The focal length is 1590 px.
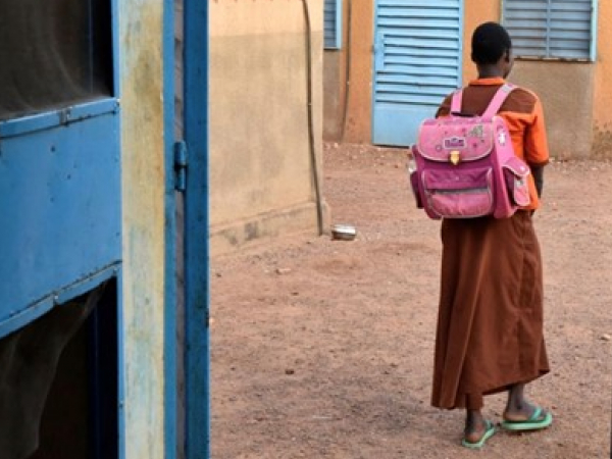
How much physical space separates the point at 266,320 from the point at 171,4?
4.11 metres

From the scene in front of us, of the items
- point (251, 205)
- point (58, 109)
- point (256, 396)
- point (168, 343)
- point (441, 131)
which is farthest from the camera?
point (251, 205)

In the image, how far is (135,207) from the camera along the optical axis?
3.88 m

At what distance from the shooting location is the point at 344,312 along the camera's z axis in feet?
27.0

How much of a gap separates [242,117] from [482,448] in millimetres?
3815

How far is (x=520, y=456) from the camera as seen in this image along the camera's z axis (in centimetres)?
600

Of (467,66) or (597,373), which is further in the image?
(467,66)

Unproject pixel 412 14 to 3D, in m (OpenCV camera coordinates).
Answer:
(0.95, -1.91, 14.13)

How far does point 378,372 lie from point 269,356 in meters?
0.57

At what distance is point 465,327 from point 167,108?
6.87ft

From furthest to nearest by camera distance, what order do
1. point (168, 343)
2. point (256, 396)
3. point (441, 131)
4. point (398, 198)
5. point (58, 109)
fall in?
1. point (398, 198)
2. point (256, 396)
3. point (441, 131)
4. point (168, 343)
5. point (58, 109)

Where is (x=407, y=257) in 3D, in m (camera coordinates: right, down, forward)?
(0.62, 0.17, 9.63)

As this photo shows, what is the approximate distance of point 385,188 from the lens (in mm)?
12374

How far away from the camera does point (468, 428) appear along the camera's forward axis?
20.0 ft

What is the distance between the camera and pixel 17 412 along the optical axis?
3.18 metres

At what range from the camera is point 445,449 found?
608 centimetres

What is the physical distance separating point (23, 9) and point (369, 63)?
11247 mm

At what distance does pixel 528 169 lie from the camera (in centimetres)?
579

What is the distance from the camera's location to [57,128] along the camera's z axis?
126 inches

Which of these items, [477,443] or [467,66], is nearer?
[477,443]

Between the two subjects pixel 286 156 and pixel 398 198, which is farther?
pixel 398 198

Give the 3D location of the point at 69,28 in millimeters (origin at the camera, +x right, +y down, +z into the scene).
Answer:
(-510, -435, 3419)

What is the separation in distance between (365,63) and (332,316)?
21.4 feet
